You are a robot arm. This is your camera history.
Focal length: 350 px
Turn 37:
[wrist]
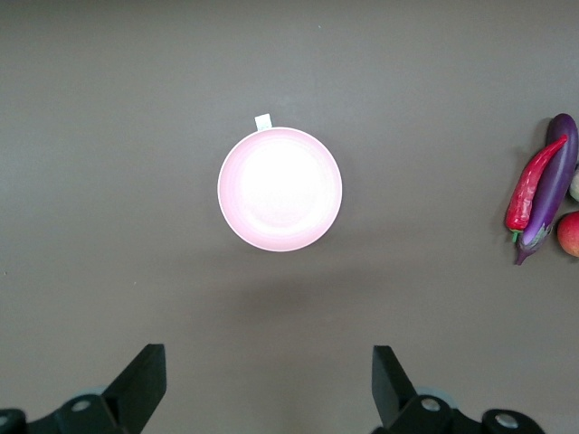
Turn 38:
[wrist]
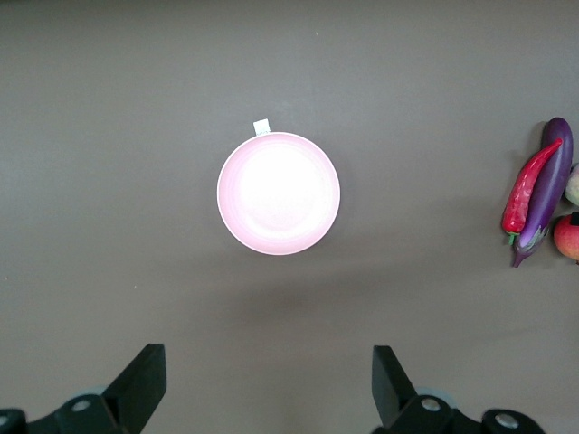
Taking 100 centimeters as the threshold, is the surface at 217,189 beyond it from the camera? no
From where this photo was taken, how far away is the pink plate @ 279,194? 58.5 centimeters
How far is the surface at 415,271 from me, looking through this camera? 60.7 centimeters
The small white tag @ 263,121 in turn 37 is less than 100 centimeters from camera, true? yes
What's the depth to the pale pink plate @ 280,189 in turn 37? 57.9 centimeters
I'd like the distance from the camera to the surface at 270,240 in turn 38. 58.9 centimeters
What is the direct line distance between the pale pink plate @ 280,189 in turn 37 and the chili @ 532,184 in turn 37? 40.5 centimeters
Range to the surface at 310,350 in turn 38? 62.7 centimeters
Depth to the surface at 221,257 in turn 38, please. 60.3 centimeters
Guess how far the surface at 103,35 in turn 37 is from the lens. 54.6 centimeters
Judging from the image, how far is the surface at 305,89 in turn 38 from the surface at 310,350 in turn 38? 45.1 centimeters
